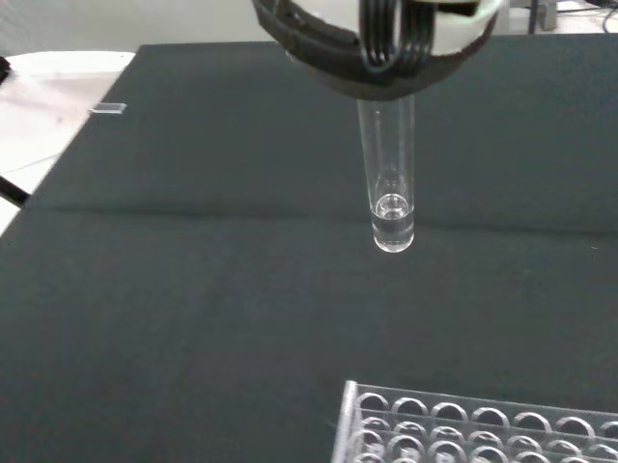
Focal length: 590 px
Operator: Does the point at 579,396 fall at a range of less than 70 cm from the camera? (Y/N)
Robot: Y
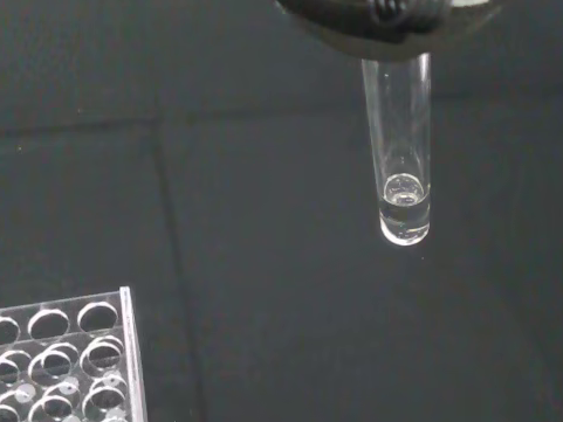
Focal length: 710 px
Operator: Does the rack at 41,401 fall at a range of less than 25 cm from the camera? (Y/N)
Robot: N
